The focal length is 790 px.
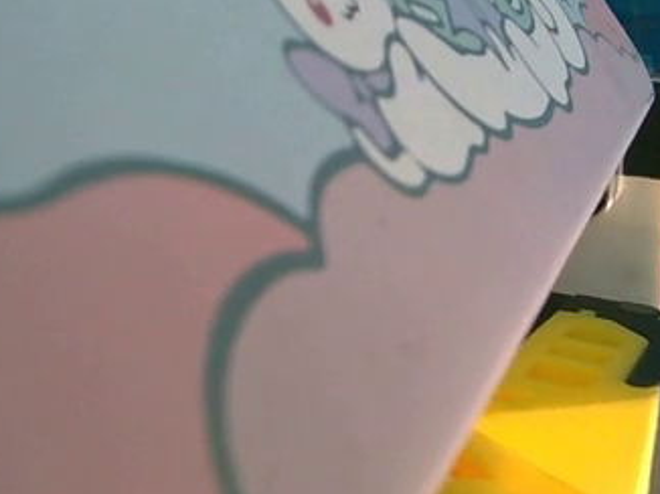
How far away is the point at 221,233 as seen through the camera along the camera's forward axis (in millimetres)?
53

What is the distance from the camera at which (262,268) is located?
54mm

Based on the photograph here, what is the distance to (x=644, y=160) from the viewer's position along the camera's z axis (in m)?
0.175

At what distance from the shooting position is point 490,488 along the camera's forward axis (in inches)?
2.98

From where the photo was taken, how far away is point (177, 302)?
0.049m

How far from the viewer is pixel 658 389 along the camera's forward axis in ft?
0.387

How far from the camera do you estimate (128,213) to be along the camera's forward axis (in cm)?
4.9

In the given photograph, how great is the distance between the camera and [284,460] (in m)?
0.051
